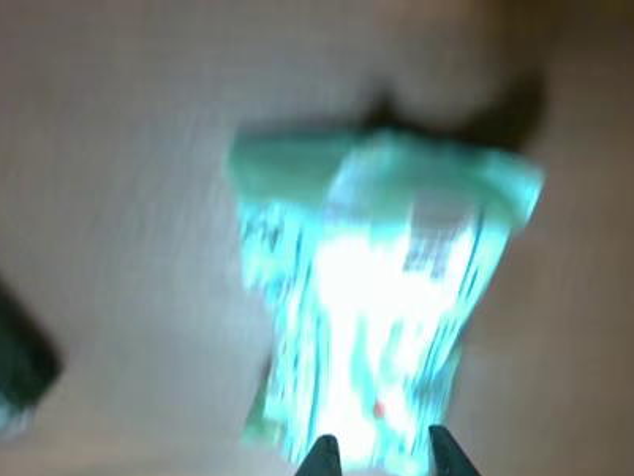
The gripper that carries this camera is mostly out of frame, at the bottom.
Q: Along the approach axis only, how far from the fingertips to the mint-green plastic packet? [cm] Answer in JSON.
A: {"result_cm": 4.1}
Q: Left/right offset of the mint-green plastic packet with respect to the end effector? [cm] Answer in JSON. Count right as positive.
A: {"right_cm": 0.3}
Q: Measure how far the mint-green plastic packet sits above or below the gripper's centerline in the wrist view. [cm] Answer in JSON. Use signs: + is down.
A: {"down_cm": -3.7}
